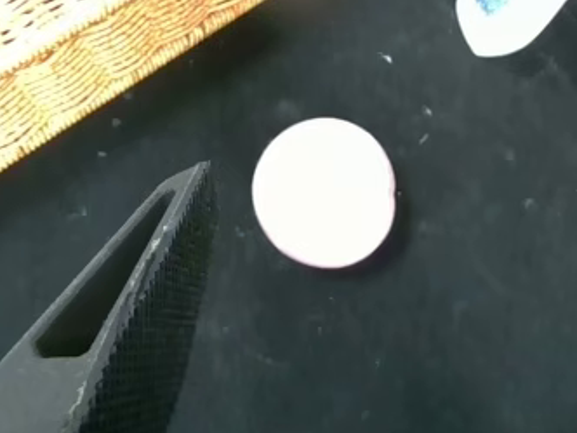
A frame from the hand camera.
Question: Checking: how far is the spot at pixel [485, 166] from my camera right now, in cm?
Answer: 28.8 cm

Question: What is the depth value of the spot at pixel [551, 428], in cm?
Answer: 25.6 cm

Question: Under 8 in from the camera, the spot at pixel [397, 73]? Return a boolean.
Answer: False

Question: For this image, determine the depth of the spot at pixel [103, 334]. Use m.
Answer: 0.080 m

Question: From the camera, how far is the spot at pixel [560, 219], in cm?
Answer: 28.1 cm

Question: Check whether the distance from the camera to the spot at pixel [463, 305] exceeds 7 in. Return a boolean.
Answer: True

